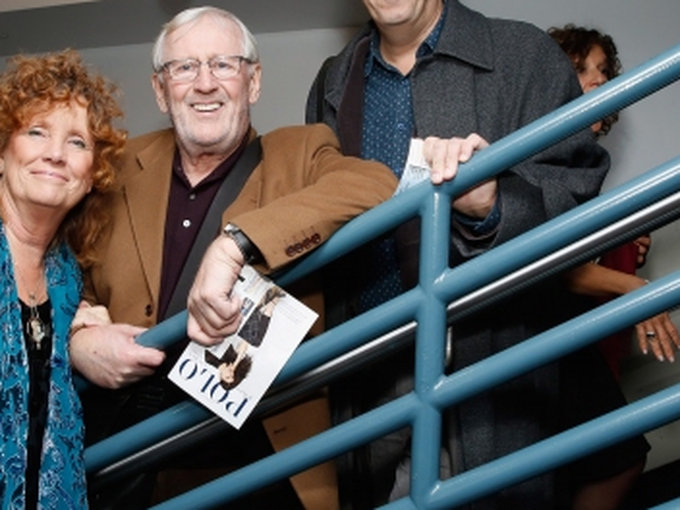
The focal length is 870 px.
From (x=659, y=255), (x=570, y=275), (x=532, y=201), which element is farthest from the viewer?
(x=659, y=255)

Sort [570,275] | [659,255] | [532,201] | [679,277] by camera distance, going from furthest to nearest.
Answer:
[659,255], [570,275], [532,201], [679,277]

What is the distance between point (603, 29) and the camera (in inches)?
139

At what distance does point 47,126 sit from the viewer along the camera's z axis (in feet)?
5.41

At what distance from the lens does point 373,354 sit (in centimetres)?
142

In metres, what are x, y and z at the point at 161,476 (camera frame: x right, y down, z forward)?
(-0.37, 0.46, 1.78)

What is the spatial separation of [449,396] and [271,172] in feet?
2.02

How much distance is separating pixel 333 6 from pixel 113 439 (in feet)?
8.89

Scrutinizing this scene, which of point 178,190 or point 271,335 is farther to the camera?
point 178,190

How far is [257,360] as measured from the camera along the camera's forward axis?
1.43 m

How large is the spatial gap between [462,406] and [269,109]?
291cm

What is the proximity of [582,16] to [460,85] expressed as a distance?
1998 millimetres

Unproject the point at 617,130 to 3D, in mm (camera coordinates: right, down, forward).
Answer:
(1083, -491, 3568)

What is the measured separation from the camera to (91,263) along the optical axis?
1776 mm

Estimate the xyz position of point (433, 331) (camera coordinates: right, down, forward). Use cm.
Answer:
(14, 12, 136)

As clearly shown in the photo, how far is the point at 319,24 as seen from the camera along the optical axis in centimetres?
414

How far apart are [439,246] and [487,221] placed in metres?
0.19

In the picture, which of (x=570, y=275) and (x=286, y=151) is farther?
(x=570, y=275)

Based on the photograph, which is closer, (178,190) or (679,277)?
(679,277)

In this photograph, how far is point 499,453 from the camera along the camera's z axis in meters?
1.63

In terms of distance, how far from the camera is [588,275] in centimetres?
220

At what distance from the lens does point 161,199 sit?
5.84 feet

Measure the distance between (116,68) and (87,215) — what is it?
10.4 feet
